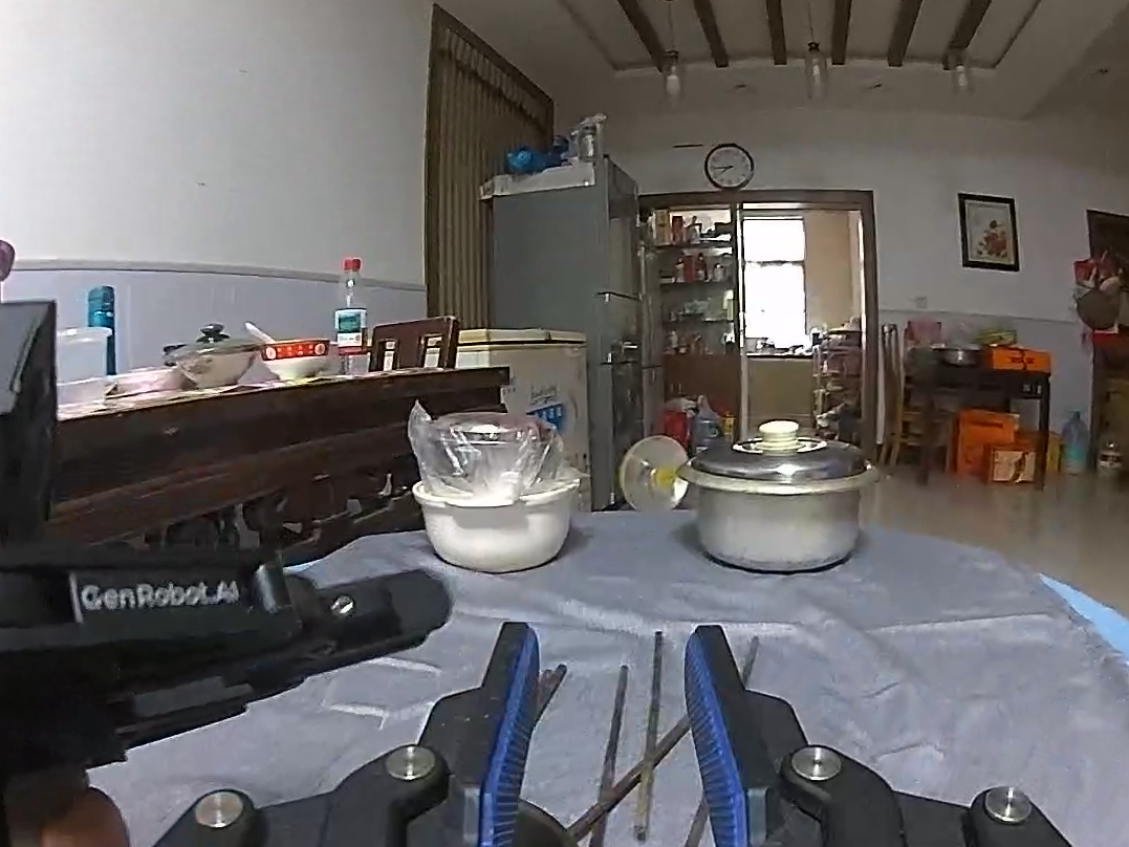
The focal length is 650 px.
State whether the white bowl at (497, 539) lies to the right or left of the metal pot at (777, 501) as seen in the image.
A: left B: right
A

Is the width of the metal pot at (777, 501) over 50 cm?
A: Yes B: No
B

